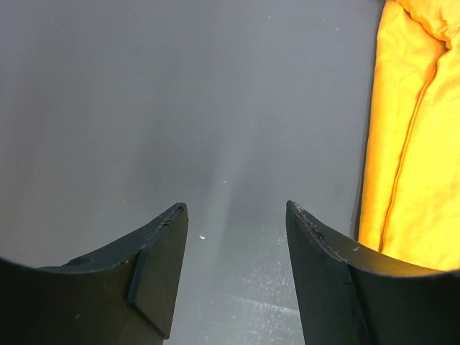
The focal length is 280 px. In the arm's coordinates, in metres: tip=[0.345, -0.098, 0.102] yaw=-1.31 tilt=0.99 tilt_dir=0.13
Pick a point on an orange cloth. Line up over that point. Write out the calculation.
Orange cloth: at (411, 193)
Spot straight below the gripper: (216, 207)
Offset right in the image ≈ 0.176 m
Offset up in the image ≈ 0.012 m
Image right, in the arm's axes = (cos(yaw), sin(yaw)) = (cos(-1.31), sin(-1.31)) = (0.258, -0.966)
Image up, in the arm's axes = (-sin(yaw), cos(yaw)) = (0.966, 0.258)
Move = offset right * image right + offset up * image up = 0.176 * (0.258, -0.966) + 0.012 * (0.966, 0.258) = (0.057, -0.167) m
New position = tip + move = (0.345, -0.098) + (0.057, -0.167) = (0.402, -0.265) m
Distance to move = sqrt(0.057^2 + (-0.167)^2) = 0.176 m
Already lined up (within 0.02 m)? 0.176 >= 0.02, so no
